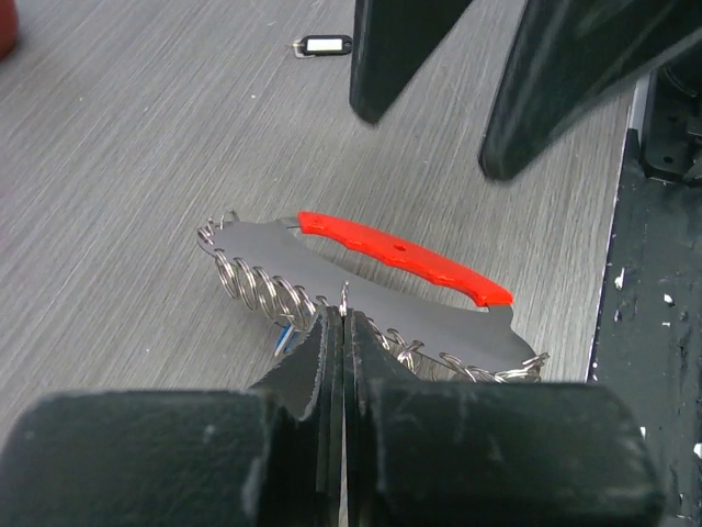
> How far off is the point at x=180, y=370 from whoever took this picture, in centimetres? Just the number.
25.7
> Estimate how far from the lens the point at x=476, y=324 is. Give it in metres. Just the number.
0.165
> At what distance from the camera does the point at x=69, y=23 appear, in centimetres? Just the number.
41.7
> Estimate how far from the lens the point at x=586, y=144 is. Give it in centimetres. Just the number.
31.9
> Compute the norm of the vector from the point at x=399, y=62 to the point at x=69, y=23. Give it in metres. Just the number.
0.429
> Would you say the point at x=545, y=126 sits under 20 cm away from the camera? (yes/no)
Yes
